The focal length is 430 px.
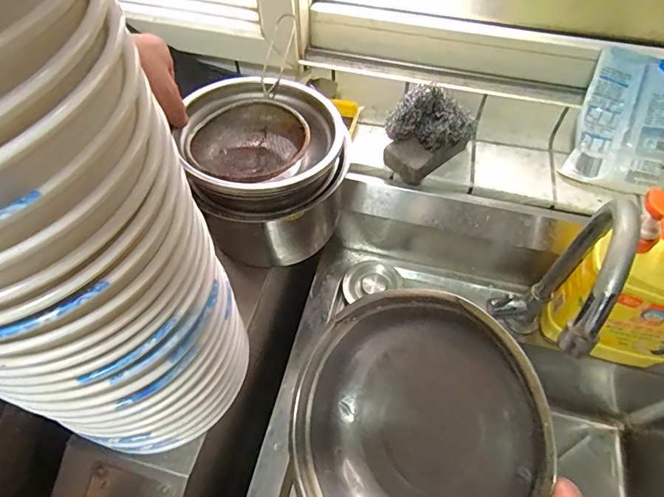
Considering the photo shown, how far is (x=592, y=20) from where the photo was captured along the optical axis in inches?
20.02

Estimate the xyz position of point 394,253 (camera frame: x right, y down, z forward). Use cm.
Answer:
(9.2, 0.7, 63.7)

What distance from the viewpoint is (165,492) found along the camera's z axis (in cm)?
37.6

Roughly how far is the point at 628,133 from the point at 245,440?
1.921 feet

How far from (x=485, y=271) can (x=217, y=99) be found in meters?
0.41

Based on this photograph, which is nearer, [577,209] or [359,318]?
[359,318]

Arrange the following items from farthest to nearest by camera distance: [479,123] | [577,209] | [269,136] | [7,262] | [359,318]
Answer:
[479,123]
[577,209]
[269,136]
[359,318]
[7,262]

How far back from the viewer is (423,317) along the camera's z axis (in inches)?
15.64

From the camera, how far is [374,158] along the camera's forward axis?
1.868 feet

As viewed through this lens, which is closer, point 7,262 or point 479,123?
point 7,262

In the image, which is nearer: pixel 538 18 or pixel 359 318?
pixel 359 318

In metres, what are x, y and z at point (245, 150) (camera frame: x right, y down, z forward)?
(-0.090, -0.103, 0.452)

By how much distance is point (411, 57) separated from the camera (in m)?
0.59

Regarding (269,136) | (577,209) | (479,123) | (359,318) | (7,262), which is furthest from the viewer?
(479,123)

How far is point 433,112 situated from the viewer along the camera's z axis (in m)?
0.50

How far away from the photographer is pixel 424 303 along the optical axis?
14.76 inches

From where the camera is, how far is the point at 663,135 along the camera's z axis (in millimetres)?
497

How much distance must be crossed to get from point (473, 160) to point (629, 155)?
0.17 meters

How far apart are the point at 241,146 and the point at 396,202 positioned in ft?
0.69

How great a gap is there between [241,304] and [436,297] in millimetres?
217

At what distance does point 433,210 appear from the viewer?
0.55 meters

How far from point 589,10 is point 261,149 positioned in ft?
1.36

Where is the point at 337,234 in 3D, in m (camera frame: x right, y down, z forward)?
(0.008, -0.020, 0.641)
